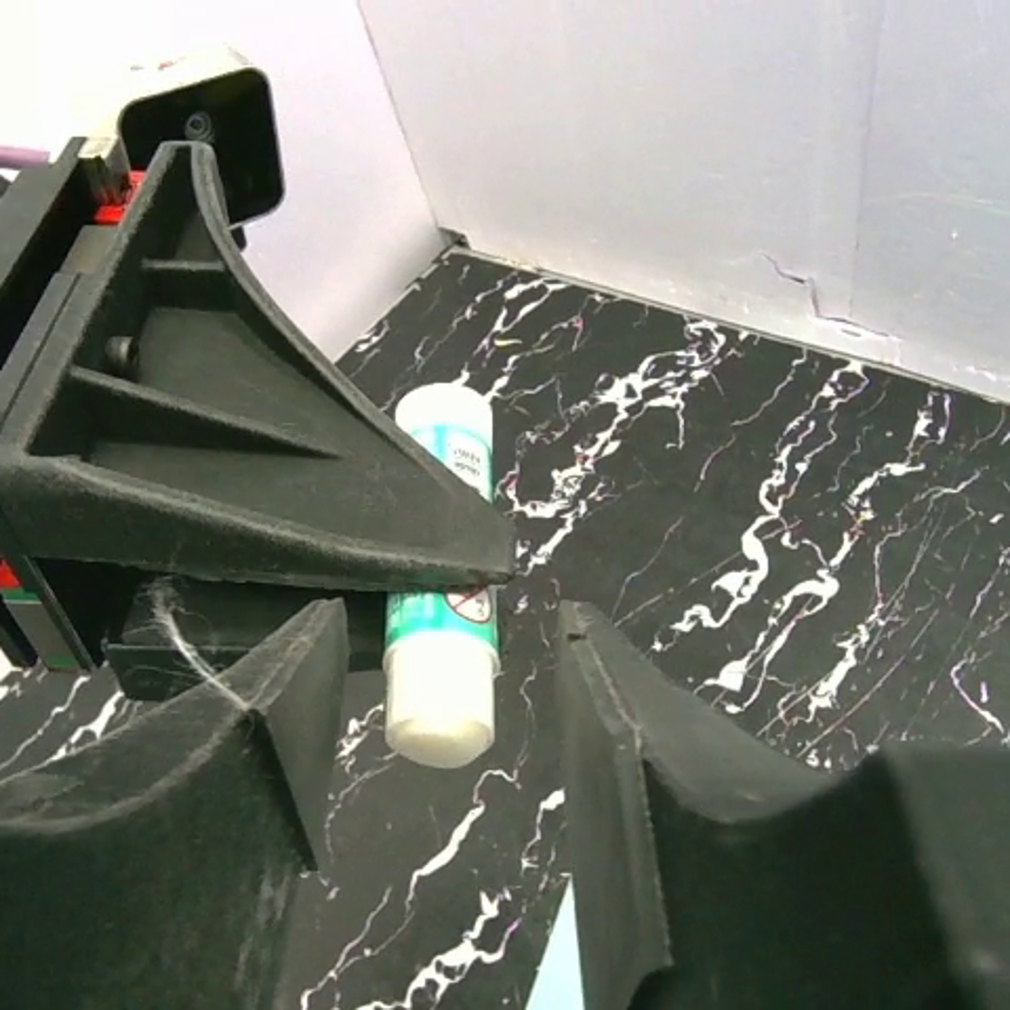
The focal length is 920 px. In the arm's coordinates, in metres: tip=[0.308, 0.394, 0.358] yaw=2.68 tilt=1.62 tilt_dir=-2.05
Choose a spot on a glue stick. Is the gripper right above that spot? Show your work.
Glue stick: at (438, 657)
Where the gripper would land: (447, 625)
Error right in the image: about -0.002 m
Error up in the image: about -0.005 m
Image right, in the arm's axes = (cos(yaw), sin(yaw)) = (cos(2.68), sin(2.68)) = (-0.895, 0.445)
Image up, in the arm's axes = (-sin(yaw), cos(yaw)) = (-0.445, -0.895)
Move = error right * image right + error up * image up = -0.002 * (-0.895, 0.445) + (-0.005) * (-0.445, -0.895) = (0.004, 0.004) m
Target = tip + move = (0.308, 0.394) + (0.004, 0.004) = (0.312, 0.398) m
Distance to move = sqrt(0.004^2 + 0.004^2) = 0.006 m
Lined up (within 0.02 m)? 0.006 < 0.02, so yes
